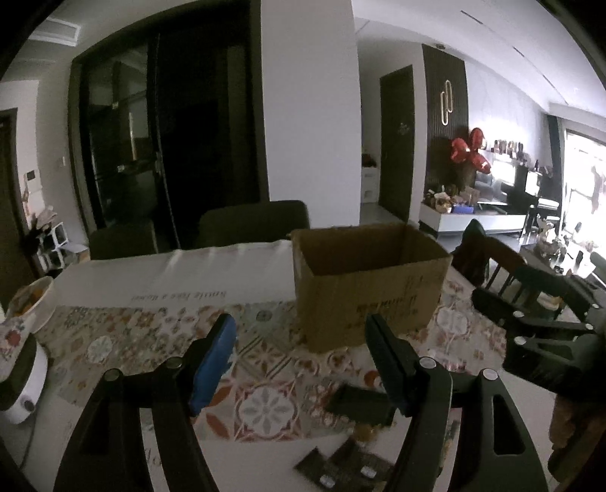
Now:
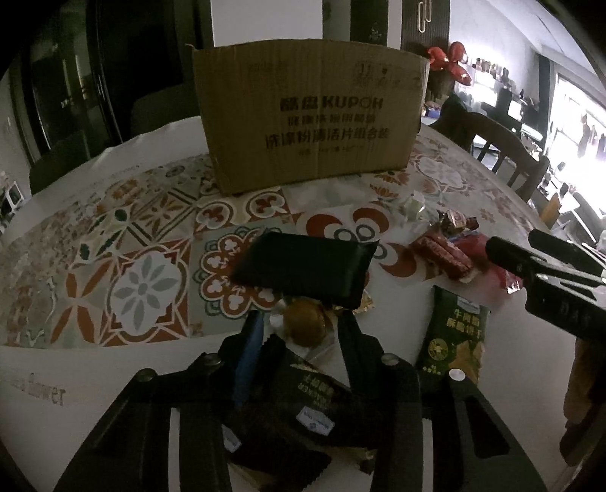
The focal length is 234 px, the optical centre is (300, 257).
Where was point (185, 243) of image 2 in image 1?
[290, 384]
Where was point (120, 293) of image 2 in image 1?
[247, 411]
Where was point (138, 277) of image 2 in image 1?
[260, 402]
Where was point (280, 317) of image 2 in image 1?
[352, 429]
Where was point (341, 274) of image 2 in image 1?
[383, 410]
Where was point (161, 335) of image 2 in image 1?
[285, 437]
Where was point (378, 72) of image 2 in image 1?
[416, 280]
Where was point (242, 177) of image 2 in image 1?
[325, 344]
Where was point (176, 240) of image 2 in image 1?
[284, 381]
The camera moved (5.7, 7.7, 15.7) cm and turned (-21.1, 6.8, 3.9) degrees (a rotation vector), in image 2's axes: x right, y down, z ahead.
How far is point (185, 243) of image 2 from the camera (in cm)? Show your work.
In image 1: (290, 384)
Lens distortion: too large to triangulate
Depth by eye ~ 18.6 cm
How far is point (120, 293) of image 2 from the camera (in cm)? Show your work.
In image 1: (247, 411)
Lens distortion: too large to triangulate
Depth by eye ~ 15.2 cm
